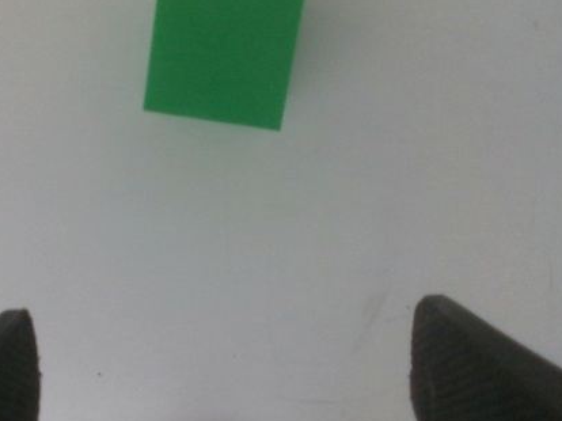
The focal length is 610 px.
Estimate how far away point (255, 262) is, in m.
0.28
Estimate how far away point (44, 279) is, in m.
0.28
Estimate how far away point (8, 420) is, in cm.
10.4
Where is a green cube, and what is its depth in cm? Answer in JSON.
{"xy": [226, 16], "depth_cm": 20.4}
